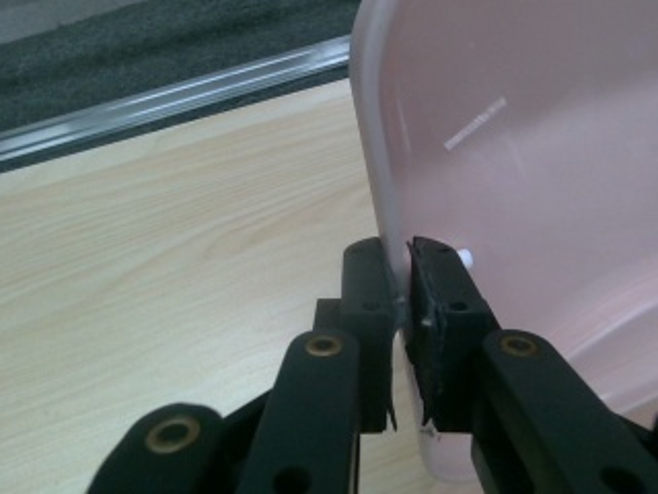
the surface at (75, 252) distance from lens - 31.6 cm
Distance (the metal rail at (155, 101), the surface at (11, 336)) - 95.4 cm
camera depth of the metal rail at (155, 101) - 112.5 cm
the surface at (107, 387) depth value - 28.4 cm
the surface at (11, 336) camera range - 29.6 cm
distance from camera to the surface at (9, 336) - 29.6 cm
